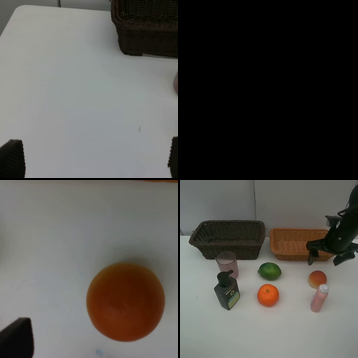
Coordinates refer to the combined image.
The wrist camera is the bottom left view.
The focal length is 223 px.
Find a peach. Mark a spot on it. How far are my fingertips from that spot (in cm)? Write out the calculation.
Where the fingertips would meet: at (115, 328), depth ≈ 12.0 cm
Peach: at (125, 300), depth ≈ 17.8 cm
Forward = object depth − fingertip depth = 17.8 − 12.0 = 5.8 cm
Right of the fingertips ≈ 1.0 cm
Down from the fingertips ≈ -0.7 cm
Distance = √(forward² + right² + down²) = √(5.8² + 1.0² + (-0.7)²) = 5.9 cm
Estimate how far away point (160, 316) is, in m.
0.191
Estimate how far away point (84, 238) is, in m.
0.221
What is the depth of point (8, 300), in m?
0.236
